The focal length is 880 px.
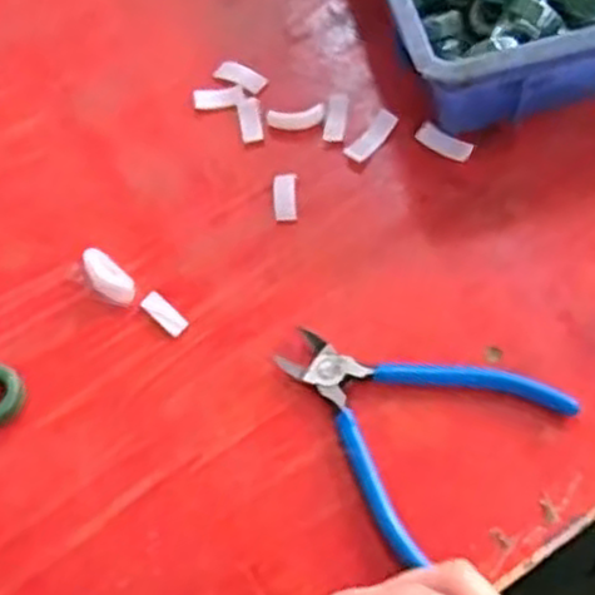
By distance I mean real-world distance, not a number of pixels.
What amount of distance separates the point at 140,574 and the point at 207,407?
8.5 cm

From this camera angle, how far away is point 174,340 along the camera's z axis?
1.616 ft

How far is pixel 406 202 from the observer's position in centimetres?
50.5

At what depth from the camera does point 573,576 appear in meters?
0.557

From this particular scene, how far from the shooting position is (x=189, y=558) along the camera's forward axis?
441 millimetres

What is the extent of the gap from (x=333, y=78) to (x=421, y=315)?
0.172 metres

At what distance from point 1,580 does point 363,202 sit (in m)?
0.267

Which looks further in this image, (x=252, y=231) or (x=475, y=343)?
(x=252, y=231)

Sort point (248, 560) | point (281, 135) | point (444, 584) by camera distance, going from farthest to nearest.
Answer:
point (281, 135)
point (248, 560)
point (444, 584)

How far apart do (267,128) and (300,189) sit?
0.162 ft

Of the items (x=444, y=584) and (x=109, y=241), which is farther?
(x=109, y=241)

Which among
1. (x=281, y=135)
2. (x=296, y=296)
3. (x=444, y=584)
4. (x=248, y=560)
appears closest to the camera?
(x=444, y=584)

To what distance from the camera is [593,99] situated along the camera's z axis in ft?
1.666

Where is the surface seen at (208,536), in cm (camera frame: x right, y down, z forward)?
(-4.2, 11.5, 44.3)

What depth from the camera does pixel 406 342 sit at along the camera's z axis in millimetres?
473

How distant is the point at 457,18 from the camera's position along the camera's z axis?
512 millimetres

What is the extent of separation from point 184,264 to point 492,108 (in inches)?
7.73

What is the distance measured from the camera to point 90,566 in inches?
17.63

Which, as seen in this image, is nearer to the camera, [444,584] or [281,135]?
[444,584]

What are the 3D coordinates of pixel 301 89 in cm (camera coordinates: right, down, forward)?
(0.3, -13.0, 54.9)

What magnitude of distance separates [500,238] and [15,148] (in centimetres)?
30.2

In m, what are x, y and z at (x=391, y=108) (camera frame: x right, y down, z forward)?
(0.058, -0.117, 0.538)

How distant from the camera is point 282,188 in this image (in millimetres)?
522
